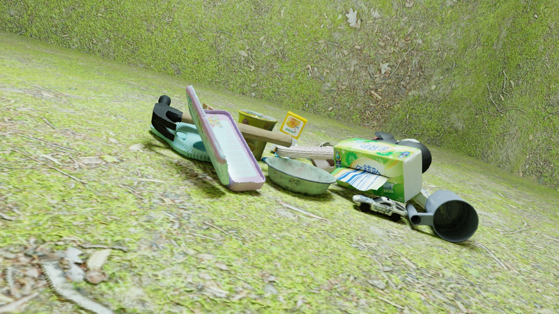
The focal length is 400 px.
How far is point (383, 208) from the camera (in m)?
0.797
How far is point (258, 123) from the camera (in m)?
0.941
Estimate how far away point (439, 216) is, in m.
0.772
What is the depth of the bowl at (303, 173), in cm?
85.0
